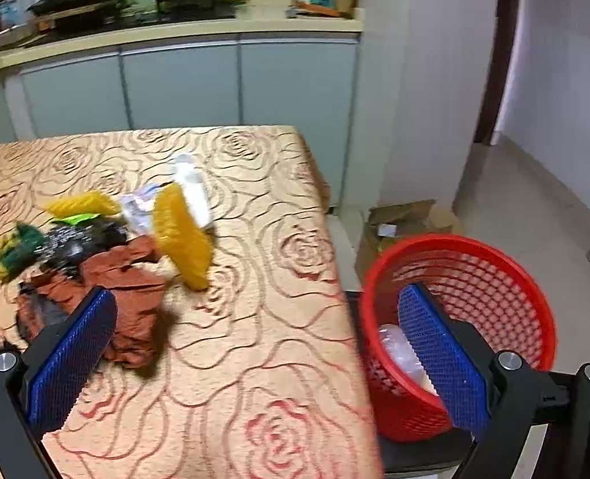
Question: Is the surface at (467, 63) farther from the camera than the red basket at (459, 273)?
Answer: Yes.

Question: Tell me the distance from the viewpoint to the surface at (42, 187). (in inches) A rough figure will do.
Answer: About 15 inches.

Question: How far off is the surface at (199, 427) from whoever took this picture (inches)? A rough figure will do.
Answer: About 8 inches.

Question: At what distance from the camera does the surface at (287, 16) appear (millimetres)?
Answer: About 936 millimetres.

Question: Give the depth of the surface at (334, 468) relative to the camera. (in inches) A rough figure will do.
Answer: About 7 inches.

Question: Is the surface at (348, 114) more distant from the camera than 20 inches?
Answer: Yes.

